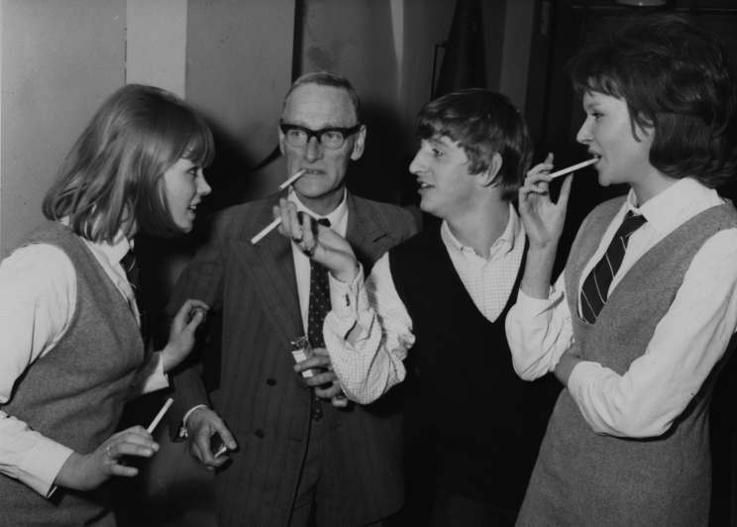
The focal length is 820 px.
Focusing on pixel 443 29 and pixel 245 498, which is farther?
pixel 443 29

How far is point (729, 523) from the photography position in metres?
3.78

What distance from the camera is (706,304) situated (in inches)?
61.1

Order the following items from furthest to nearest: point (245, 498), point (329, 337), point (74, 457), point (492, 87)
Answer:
point (492, 87) > point (245, 498) > point (329, 337) > point (74, 457)

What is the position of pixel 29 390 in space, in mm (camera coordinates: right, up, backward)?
(-663, -249, -1595)

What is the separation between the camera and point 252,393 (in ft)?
7.41

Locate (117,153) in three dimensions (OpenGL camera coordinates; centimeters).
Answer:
(-55, 24, -179)

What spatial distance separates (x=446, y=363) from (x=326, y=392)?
1.10 feet

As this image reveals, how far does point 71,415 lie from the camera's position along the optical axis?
168 centimetres

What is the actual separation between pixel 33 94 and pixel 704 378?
66.2 inches

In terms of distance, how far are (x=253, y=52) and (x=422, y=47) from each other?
2.05 meters

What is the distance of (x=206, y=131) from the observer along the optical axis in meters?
1.96

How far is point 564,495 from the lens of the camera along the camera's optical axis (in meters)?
1.83

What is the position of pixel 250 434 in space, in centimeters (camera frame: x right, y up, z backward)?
(-33, -47, -225)

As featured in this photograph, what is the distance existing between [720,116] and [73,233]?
4.54ft

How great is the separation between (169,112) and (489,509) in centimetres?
133

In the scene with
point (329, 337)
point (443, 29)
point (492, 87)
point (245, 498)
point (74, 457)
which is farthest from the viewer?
point (492, 87)

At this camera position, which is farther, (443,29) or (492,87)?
(492,87)

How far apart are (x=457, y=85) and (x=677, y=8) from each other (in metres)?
3.99

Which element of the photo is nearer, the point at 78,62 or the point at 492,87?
the point at 78,62

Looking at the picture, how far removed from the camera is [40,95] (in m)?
2.04

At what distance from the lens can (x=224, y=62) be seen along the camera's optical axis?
271cm

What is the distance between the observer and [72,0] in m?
2.11
